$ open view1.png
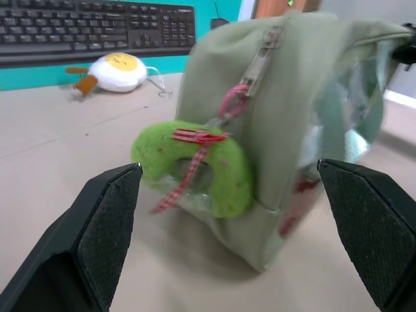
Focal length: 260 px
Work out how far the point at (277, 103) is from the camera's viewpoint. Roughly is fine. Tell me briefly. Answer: Looks like 13 cm.
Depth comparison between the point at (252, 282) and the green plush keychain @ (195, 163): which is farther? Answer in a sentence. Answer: I think the point at (252, 282).
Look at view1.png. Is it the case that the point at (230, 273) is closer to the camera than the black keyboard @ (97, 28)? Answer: yes
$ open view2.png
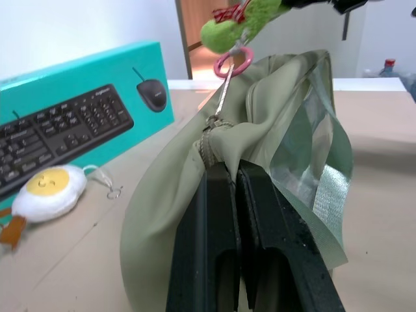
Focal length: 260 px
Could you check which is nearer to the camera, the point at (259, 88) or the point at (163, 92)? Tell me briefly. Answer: The point at (259, 88).
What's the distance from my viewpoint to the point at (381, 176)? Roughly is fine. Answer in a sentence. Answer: I'd say 31 cm.
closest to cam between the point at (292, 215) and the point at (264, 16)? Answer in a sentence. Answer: The point at (292, 215) is nearer.
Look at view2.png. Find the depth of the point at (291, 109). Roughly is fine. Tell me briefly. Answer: Roughly 14 cm from the viewpoint.
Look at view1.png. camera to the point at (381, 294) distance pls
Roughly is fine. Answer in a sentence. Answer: The camera is 7 cm from the point at (381, 294).
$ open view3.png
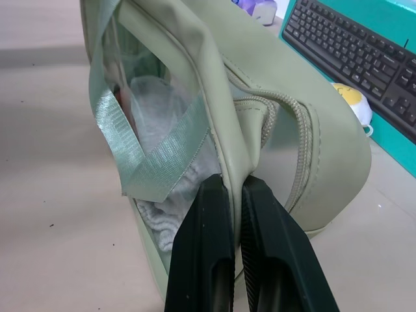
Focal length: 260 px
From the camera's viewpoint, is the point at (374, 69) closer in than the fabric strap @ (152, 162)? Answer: no
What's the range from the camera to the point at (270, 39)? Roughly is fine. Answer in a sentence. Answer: That's 14 cm.
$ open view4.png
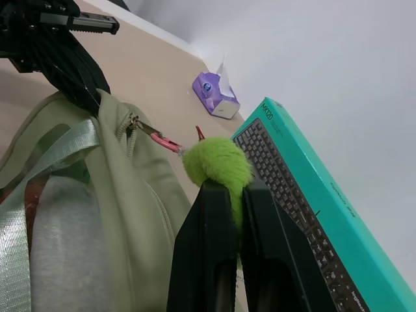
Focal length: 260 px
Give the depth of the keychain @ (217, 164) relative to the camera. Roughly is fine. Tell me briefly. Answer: Roughly 8 cm from the viewpoint.
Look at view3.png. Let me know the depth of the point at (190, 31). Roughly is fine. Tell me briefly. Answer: Roughly 11 cm.
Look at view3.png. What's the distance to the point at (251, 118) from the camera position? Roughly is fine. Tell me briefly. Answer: Estimated at 9 cm.
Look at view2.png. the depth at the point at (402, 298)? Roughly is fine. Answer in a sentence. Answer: The camera is 19 cm from the point at (402, 298).
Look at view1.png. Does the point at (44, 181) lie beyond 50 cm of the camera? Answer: no
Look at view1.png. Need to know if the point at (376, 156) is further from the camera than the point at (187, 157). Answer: yes
